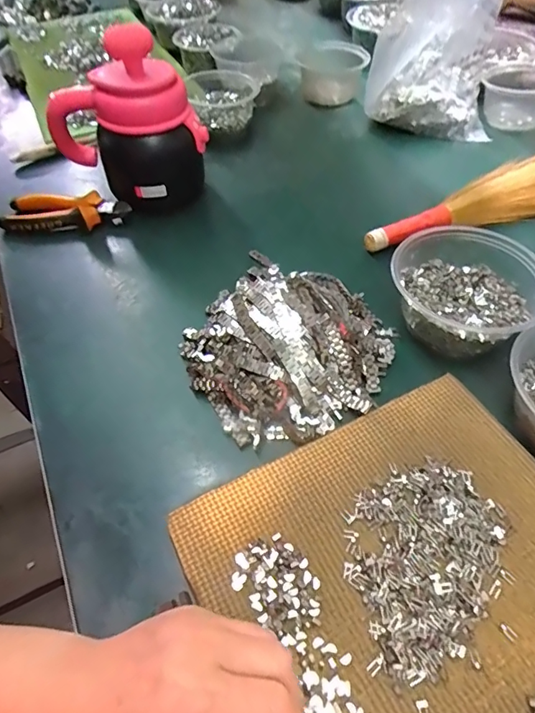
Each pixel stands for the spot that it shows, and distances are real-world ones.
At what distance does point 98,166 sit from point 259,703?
58.9 centimetres

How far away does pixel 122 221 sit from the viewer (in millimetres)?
552

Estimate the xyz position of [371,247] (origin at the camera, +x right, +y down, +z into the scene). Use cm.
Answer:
(11.4, -11.9, 51.3)

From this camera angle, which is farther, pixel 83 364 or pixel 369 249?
pixel 369 249

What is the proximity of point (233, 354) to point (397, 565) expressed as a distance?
7.94 inches

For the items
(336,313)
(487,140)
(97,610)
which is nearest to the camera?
(97,610)

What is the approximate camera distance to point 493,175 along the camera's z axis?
0.541 metres

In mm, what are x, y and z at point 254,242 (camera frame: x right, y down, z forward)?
(-15, -132, 542)

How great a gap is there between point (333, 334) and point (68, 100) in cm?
35.8

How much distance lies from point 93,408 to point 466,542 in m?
0.304

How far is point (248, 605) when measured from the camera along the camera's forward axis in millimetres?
295

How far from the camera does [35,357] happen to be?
425 mm

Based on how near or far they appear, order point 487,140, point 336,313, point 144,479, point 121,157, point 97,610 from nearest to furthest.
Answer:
point 97,610 < point 144,479 < point 336,313 < point 121,157 < point 487,140

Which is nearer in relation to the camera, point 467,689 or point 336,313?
point 467,689

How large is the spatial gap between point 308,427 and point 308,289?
125 mm

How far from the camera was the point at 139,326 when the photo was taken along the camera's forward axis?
45.3 cm

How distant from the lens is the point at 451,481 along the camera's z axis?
0.341 m

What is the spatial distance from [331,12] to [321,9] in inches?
1.29

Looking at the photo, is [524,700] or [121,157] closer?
[524,700]

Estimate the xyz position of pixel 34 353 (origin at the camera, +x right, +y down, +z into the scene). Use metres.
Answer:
(-0.212, -0.003, 0.428)

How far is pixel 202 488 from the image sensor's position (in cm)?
35.8

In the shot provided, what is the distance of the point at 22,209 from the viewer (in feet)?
1.852

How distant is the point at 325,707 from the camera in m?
0.263
